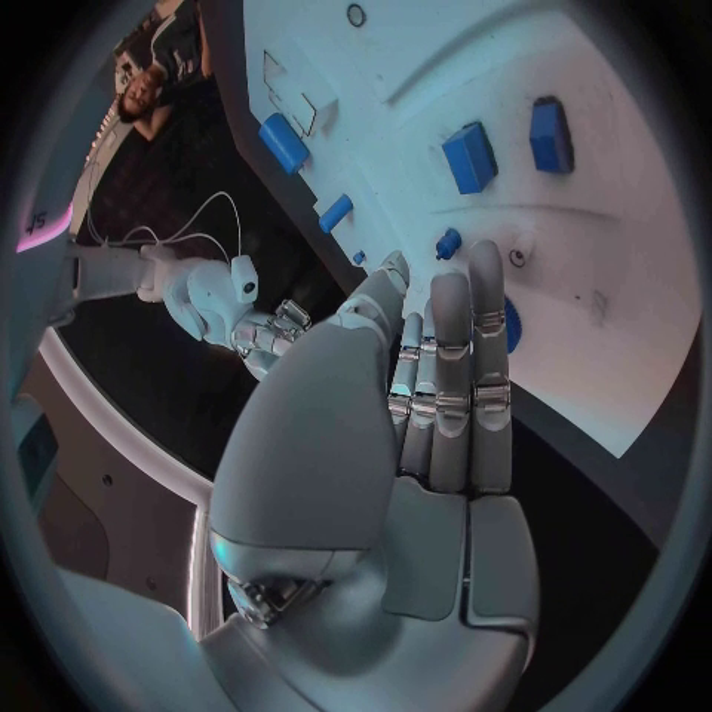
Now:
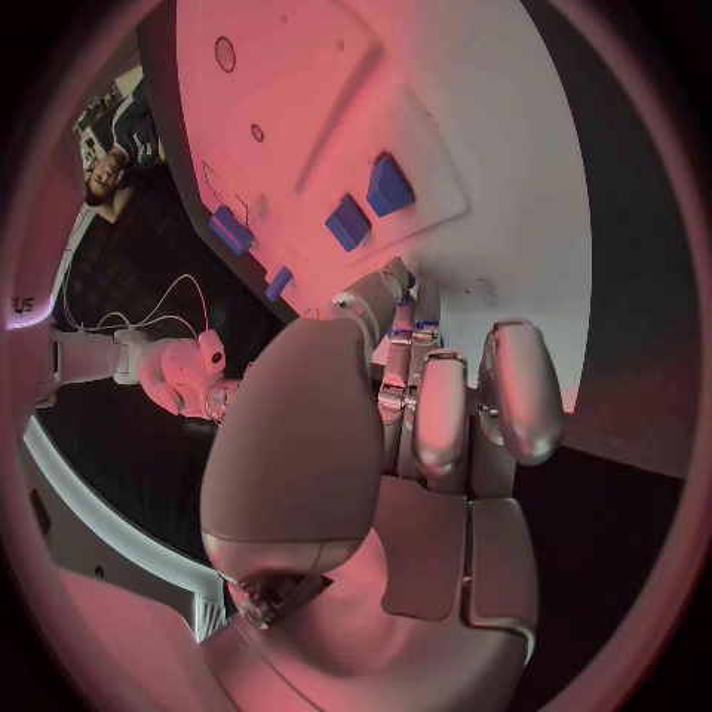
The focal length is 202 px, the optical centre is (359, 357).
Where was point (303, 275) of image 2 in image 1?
[367, 210]
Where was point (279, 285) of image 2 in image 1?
[334, 217]
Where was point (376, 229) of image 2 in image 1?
[501, 179]
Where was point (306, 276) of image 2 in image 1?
[370, 212]
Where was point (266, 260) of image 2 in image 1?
[320, 185]
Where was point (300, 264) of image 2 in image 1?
[366, 197]
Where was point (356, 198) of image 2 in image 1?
[489, 131]
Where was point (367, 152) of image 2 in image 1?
[527, 86]
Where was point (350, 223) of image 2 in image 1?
[479, 160]
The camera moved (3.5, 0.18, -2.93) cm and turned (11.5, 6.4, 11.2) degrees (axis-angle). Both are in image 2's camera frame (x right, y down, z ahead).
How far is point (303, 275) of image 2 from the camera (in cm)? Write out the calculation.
In image 1: (367, 210)
Lens distortion: too large to triangulate
Depth by eye ≈ 23.5 cm
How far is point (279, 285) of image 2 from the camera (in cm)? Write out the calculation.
In image 1: (334, 217)
Lens distortion: too large to triangulate
Depth by eye ≈ 22.7 cm
